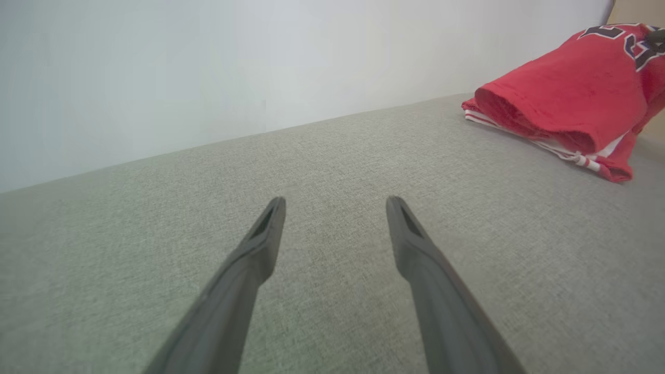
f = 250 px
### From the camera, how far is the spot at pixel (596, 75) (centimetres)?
around 25.7 cm

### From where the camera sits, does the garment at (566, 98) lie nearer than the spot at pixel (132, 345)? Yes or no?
no

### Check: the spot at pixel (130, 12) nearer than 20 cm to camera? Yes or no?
no

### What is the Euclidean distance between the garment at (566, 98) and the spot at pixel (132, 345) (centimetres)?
around 40.5 cm

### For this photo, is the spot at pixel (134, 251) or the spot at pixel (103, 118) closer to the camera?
the spot at pixel (134, 251)

